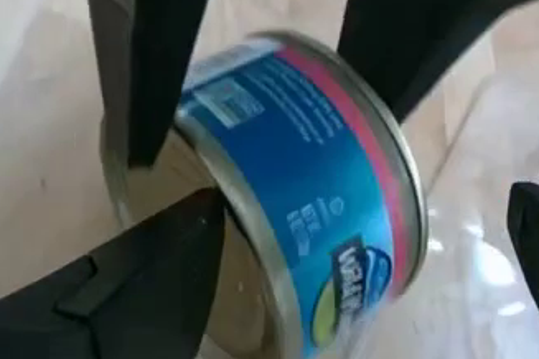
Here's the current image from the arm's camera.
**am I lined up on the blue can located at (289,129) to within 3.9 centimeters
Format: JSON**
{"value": true}

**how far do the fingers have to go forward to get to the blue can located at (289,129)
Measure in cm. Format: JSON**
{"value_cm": 0.5}

